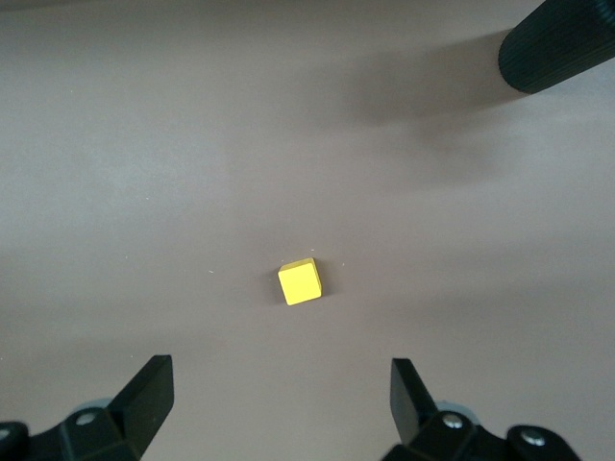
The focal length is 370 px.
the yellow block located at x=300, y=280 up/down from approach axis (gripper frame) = down 5 centimetres
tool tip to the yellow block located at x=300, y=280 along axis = 34 centimetres
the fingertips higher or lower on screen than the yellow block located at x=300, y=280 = lower
